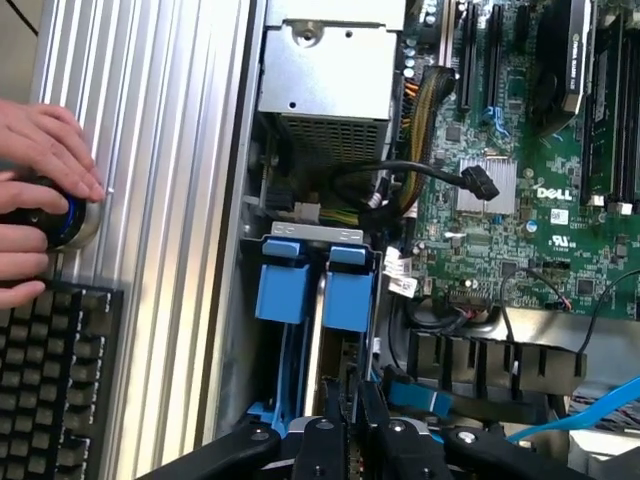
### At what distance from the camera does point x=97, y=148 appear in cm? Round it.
38 cm

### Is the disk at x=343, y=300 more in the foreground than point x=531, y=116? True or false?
true

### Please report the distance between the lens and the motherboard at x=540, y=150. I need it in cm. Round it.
32 cm

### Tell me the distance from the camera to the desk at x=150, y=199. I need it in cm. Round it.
37 cm

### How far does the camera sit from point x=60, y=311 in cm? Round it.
33 cm

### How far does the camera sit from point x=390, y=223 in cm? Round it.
26 cm

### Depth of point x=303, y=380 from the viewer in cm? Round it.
20 cm

